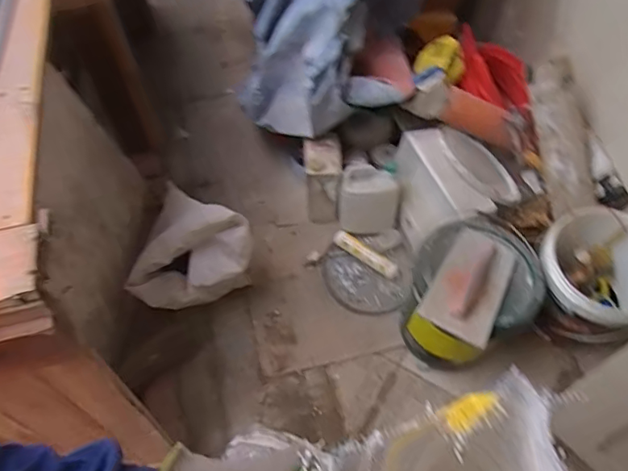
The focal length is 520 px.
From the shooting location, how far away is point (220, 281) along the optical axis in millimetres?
1422

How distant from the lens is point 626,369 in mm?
1045

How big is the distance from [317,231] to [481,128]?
1.971 ft

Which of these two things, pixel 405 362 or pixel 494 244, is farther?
pixel 405 362

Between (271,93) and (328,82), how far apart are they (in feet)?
1.050

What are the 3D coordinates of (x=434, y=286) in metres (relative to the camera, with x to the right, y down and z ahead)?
(0.275, 0.117, 1.185)

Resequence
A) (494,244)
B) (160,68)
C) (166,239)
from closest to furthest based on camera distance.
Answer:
(494,244) → (166,239) → (160,68)

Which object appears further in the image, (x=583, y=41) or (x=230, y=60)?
(x=230, y=60)

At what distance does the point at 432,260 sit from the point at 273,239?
23.62 inches

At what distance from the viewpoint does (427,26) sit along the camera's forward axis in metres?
1.662

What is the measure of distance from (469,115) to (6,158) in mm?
1268

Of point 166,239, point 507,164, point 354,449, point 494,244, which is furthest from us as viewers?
point 507,164

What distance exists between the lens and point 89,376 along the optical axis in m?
0.777

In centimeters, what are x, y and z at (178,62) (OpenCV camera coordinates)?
(-56.5, -72.2, 216.6)

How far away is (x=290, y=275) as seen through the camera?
1612mm

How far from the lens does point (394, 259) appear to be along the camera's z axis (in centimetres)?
164.2

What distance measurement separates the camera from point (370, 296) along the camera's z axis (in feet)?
5.131

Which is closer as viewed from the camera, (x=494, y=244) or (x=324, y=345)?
(x=494, y=244)

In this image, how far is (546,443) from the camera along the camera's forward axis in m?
0.576

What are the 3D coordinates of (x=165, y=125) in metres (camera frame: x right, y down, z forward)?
(-0.626, -0.464, 2.190)

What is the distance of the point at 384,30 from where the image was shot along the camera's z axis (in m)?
1.607

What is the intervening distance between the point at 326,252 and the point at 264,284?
219 millimetres

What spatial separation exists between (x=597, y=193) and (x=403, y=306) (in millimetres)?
651
